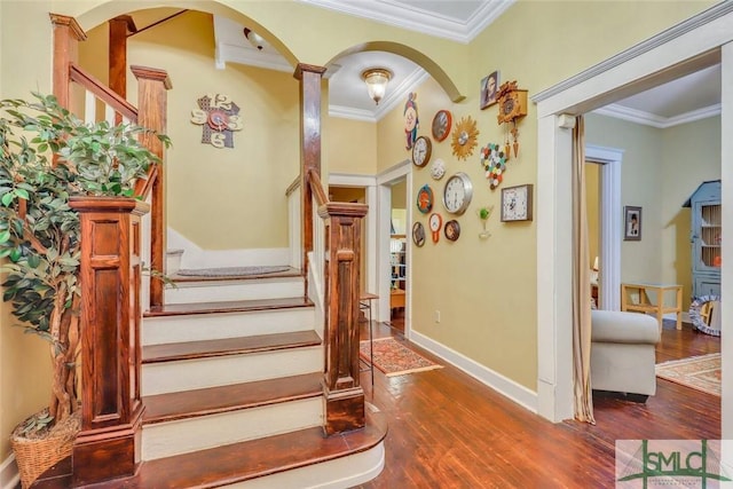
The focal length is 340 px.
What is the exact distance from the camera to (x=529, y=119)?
2518 mm

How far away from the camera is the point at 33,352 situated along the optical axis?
69.7 inches

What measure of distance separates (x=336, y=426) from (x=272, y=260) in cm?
236

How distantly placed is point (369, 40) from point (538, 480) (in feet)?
10.4

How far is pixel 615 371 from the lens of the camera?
260cm

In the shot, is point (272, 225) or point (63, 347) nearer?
point (63, 347)

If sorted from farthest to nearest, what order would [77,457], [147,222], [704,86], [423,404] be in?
[704,86] > [423,404] > [147,222] > [77,457]

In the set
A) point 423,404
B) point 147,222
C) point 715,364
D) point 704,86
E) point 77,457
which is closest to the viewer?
point 77,457

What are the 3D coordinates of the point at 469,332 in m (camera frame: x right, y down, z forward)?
(0.96, 0.83, 3.22)

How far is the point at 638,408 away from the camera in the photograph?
8.23ft

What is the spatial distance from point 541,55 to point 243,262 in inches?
127

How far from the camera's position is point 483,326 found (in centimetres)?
302

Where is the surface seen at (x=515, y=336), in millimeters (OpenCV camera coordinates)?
(1165, 714, 2674)

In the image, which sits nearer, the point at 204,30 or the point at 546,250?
the point at 546,250

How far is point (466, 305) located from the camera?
326cm

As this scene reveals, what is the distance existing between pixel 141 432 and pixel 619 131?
5856 millimetres

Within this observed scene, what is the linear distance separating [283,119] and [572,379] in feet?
11.7

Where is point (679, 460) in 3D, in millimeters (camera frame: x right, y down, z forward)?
(1741, 1203, 1906)

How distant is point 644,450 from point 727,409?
67 centimetres

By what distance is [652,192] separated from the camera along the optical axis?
491cm

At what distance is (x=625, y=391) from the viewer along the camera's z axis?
102 inches

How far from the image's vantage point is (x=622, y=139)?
463cm

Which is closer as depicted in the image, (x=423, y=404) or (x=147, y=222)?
(x=147, y=222)
